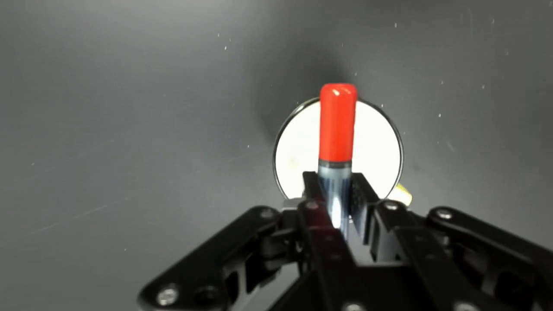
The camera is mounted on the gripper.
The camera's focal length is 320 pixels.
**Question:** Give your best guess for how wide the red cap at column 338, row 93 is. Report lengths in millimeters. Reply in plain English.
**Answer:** The real width of the red cap at column 338, row 93 is roughly 16 millimeters.

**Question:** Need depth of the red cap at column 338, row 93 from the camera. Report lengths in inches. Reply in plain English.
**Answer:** The distance between the lens and the red cap at column 338, row 93 is 6 inches.

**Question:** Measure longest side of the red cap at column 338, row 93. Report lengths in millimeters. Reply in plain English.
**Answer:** The length of the red cap at column 338, row 93 is about 38 millimeters.

